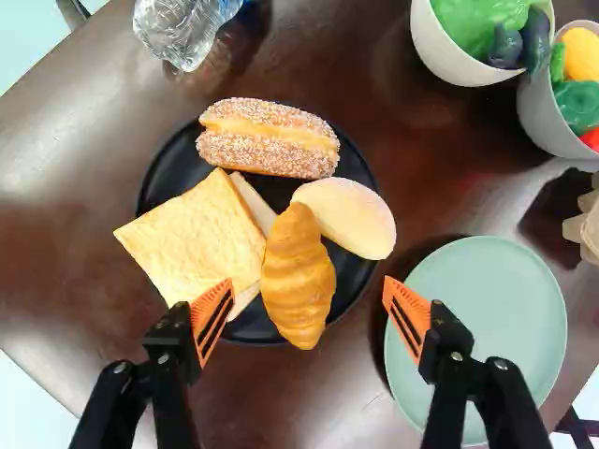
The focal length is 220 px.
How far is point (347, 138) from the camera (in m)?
0.251
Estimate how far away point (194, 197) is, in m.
0.205
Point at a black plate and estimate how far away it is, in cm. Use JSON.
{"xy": [178, 168], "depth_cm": 23.0}
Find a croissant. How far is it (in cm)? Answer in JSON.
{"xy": [298, 281], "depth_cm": 18.1}
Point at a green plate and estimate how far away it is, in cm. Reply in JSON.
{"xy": [493, 282], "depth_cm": 28.0}
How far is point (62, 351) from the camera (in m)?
0.223
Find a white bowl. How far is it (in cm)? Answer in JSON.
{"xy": [445, 60], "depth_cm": 23.7}
